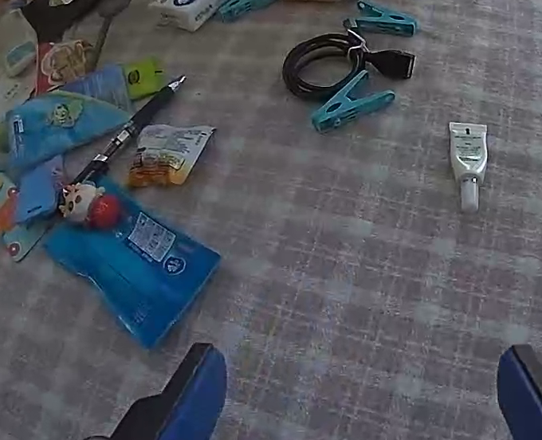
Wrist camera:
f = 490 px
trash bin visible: No.
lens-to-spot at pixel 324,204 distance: 0.282 m.
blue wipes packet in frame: Yes.
